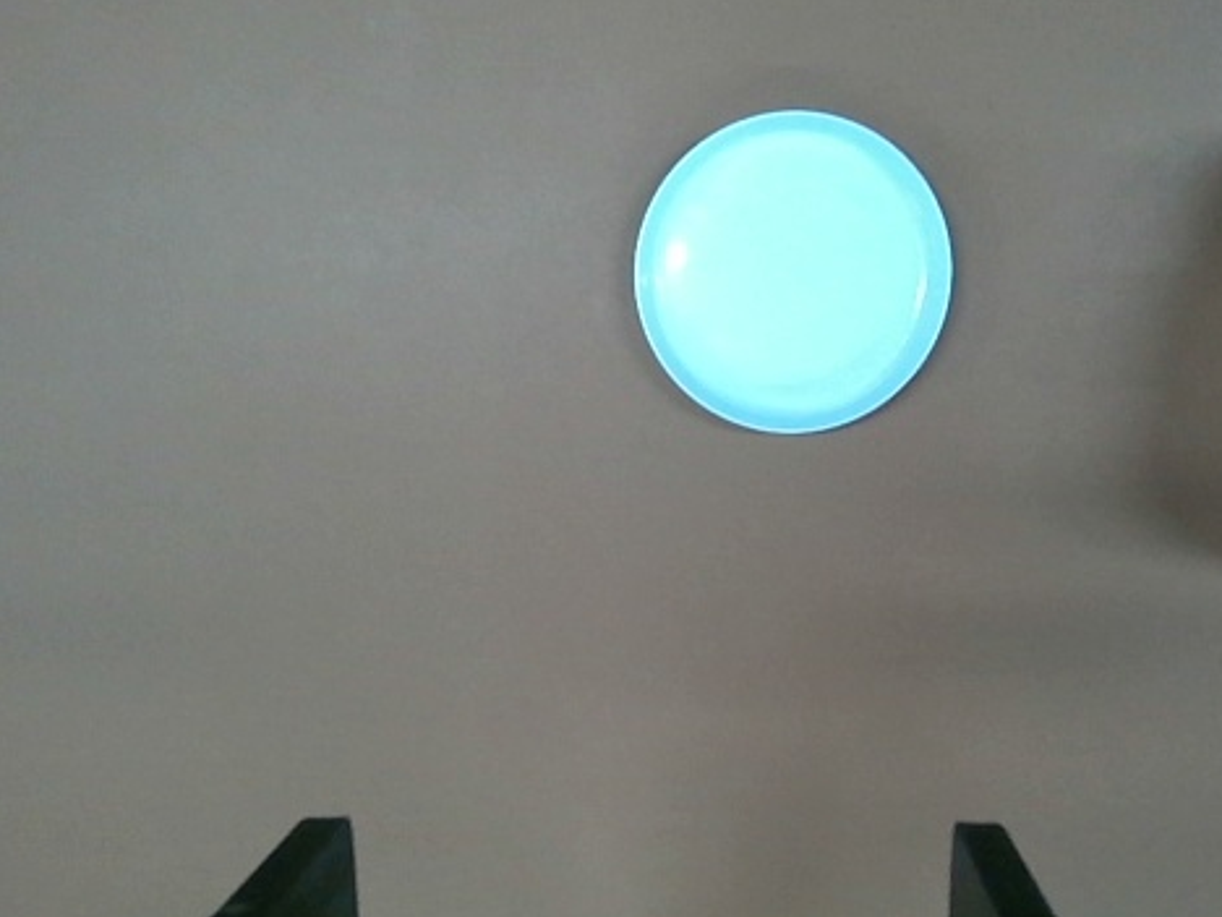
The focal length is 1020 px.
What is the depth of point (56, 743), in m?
0.679
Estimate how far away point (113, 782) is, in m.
0.682
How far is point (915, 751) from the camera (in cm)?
65.5
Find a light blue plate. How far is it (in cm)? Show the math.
Pixel: (792, 239)
Opposite edges: (680, 386), (907, 158)
Size in the image = sqrt((907 - 680)^2 + (386 - 158)^2) = 322 px
True size ≈ 18.6 cm
Distance from the camera = focal length * true size / size in the image = 1020 * 18.6 / 322 = 58.9 cm
